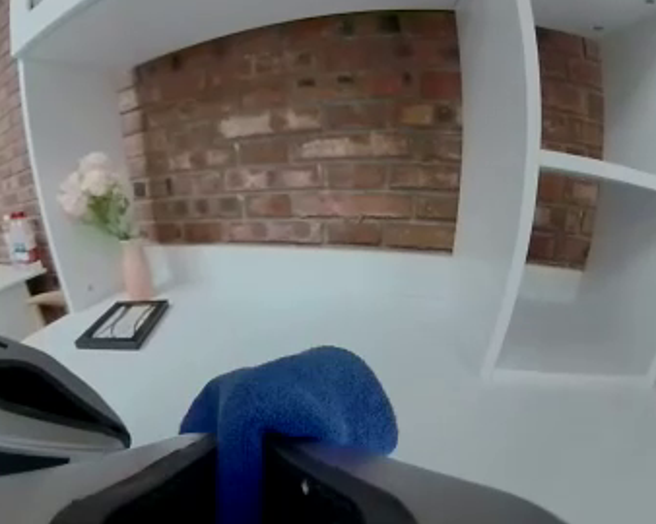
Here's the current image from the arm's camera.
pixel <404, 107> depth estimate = 541 mm
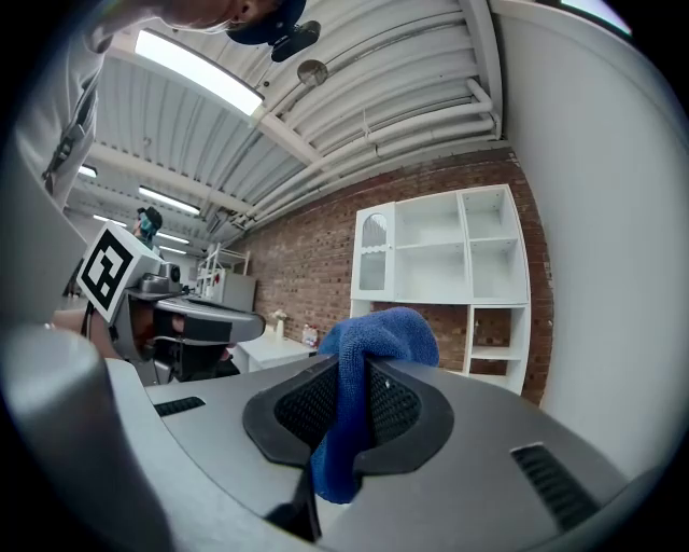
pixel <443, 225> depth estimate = 998 mm
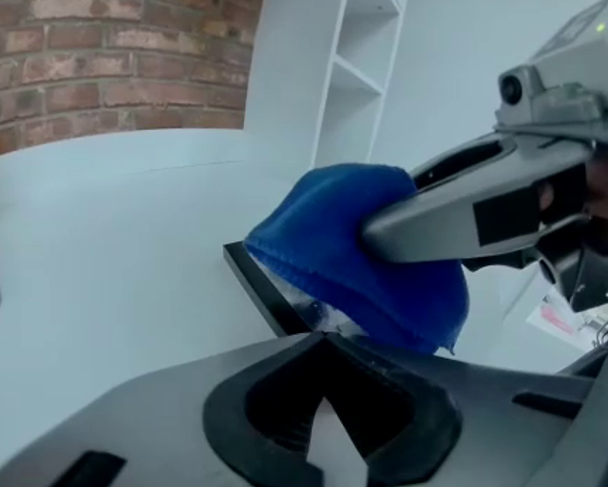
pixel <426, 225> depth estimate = 74 mm
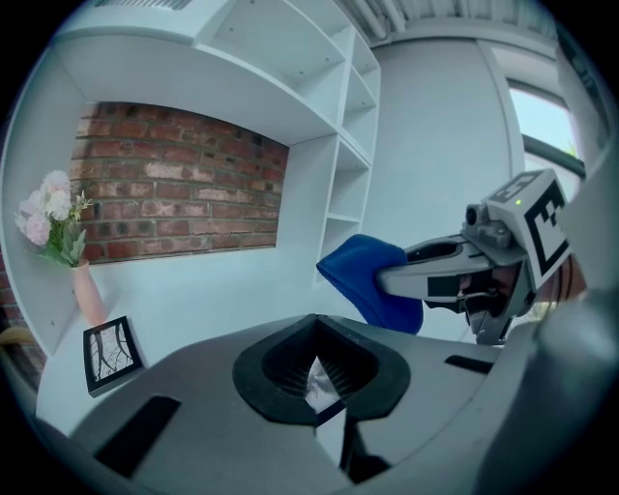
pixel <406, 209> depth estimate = 747 mm
